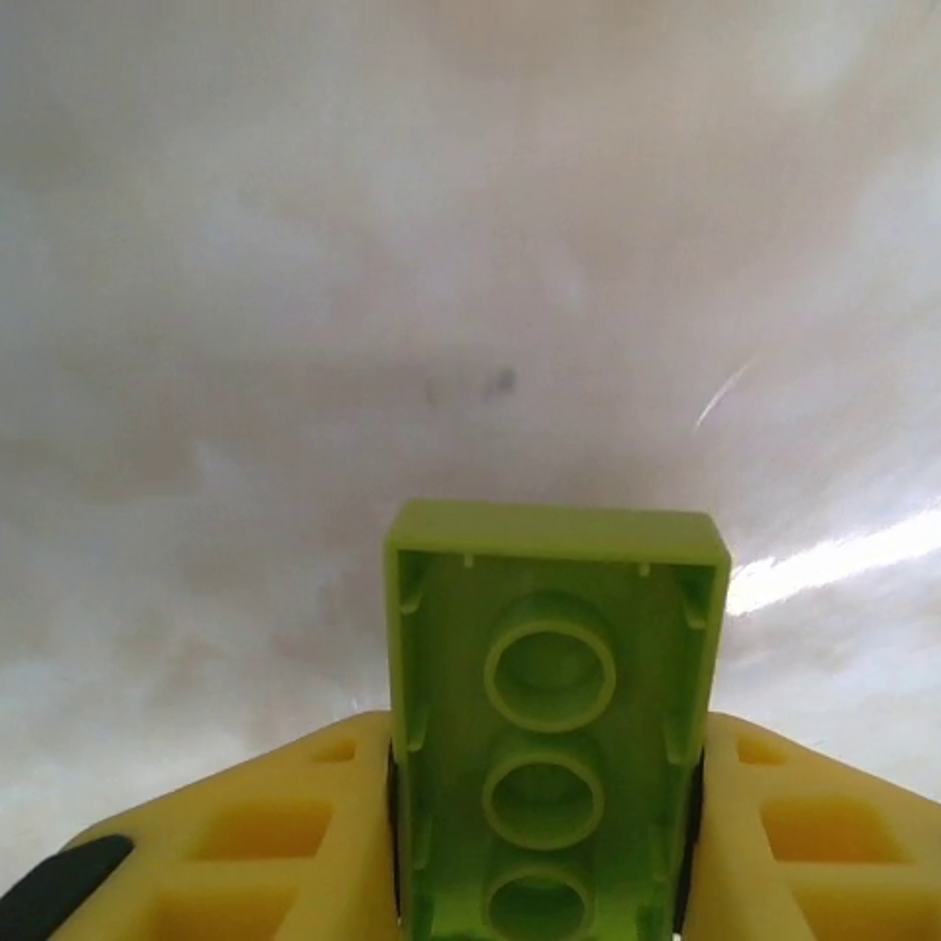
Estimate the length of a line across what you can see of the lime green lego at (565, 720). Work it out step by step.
True span ≈ 3.1 cm
Endpoints: (395, 720), (702, 720)
Apparent span = 702 − 395 = 307 px
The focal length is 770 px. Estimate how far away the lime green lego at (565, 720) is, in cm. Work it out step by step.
Depth = focal length × true span / apparent span = 770 × 3.1 / 307 = 7.8 cm
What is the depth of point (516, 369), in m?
0.109
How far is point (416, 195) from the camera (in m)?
0.104
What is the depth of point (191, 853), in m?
0.066
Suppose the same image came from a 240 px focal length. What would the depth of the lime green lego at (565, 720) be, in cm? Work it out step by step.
Depth = focal length × true span / apparent span = 240 × 3.1 / 307 = 2.4 cm
